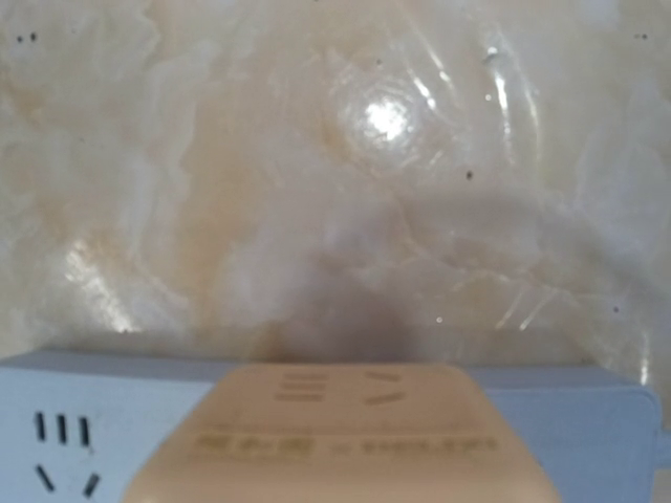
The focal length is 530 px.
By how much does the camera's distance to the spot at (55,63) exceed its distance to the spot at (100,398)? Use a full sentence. Subtracting the depth of the spot at (100,398) from that of the spot at (55,63) gives 2.5 cm.
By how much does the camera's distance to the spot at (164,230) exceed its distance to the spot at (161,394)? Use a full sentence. Subtracting the depth of the spot at (161,394) from that of the spot at (164,230) gives 2.6 cm.
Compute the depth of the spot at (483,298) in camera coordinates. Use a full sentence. From the lens, the spot at (483,298) is about 13.8 cm away.
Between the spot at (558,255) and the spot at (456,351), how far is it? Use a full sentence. The direct distance between the spot at (456,351) and the spot at (558,255) works out to 3.8 cm.
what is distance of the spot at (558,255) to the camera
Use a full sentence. From the viewpoint of this photo, the spot at (558,255) is 13.6 cm away.
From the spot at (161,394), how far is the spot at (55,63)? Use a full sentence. Between the spot at (161,394) and the spot at (55,63), the distance is 10.2 cm.
